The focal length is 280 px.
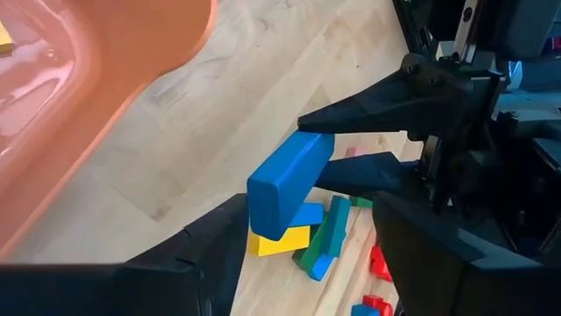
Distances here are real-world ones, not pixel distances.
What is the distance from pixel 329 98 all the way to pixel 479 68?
9.60 inches

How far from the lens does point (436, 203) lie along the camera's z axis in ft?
0.560

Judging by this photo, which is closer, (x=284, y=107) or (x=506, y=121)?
(x=506, y=121)

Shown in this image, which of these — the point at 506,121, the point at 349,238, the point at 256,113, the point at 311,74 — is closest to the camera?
the point at 506,121

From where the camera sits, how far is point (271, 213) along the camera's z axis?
0.113m

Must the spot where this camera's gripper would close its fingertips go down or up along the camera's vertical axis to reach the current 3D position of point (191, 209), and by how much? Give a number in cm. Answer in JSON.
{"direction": "down", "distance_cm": 2.2}

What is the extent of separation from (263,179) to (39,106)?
0.156m

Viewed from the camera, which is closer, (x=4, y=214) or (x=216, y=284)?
(x=216, y=284)

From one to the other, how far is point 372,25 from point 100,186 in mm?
448

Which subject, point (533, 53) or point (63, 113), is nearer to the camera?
point (533, 53)

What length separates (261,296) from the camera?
29.4cm

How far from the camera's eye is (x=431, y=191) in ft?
0.565

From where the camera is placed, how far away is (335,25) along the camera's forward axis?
0.386 meters

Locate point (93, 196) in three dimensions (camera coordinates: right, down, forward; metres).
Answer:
(-0.128, 0.024, 0.190)

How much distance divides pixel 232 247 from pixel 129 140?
16.3 centimetres

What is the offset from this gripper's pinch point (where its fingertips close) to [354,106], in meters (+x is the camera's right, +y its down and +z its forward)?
(0.029, -0.048, 0.045)

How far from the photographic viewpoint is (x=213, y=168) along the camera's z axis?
0.836ft

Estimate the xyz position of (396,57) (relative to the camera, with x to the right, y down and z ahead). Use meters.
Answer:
(0.211, -0.191, 0.523)

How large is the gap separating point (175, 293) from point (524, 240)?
15.7cm

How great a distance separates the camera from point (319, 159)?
15.1cm

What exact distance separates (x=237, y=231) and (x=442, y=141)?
0.134 meters

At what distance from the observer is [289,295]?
32.4 cm

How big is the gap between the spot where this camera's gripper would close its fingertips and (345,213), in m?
0.260

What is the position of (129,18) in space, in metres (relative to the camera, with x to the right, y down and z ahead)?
(-0.083, -0.076, 0.152)

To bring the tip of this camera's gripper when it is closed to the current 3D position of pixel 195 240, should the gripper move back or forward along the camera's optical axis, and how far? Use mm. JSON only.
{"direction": "back", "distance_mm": 41}

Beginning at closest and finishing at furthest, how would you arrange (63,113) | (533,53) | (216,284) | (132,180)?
(216,284) → (533,53) → (63,113) → (132,180)

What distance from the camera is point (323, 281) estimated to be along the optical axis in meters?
0.367
